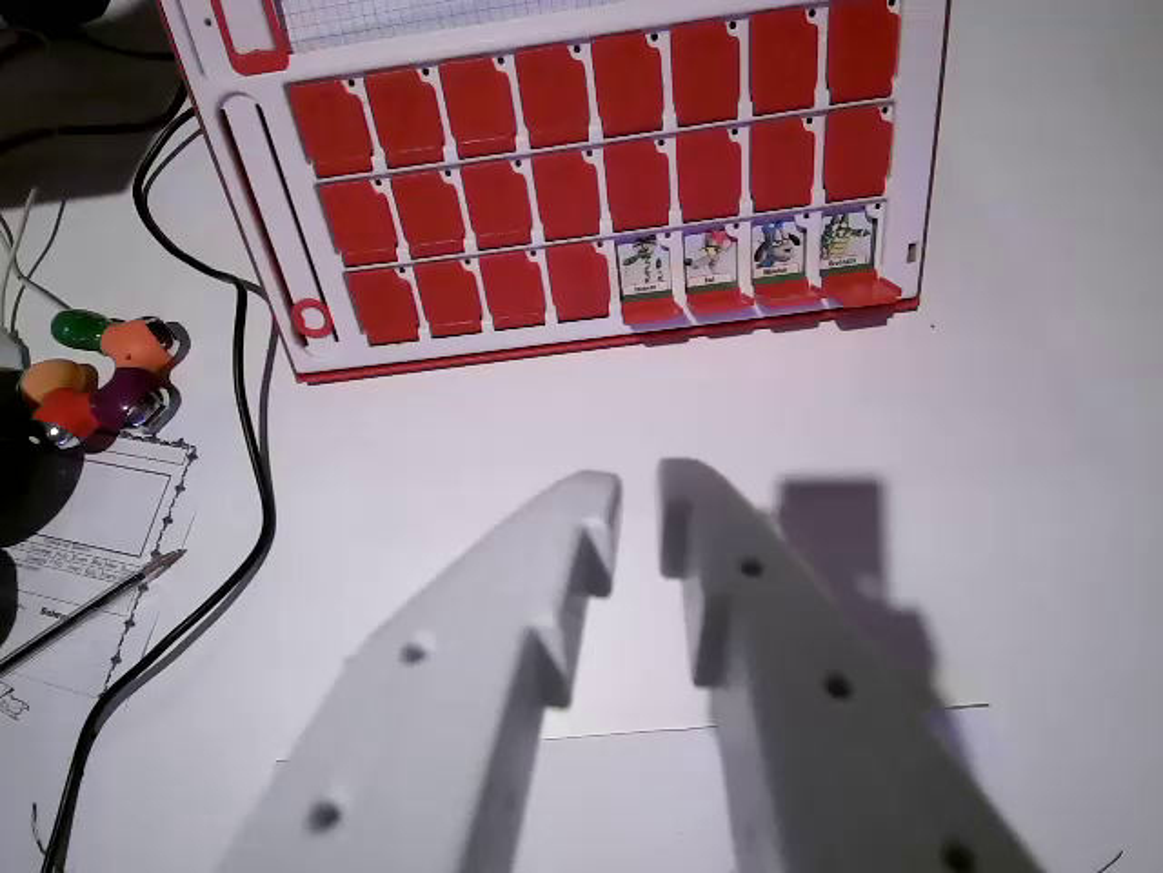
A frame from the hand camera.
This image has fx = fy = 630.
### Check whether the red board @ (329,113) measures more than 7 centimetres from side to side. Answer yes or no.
No

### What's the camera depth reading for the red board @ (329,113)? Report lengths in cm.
25.9 centimetres

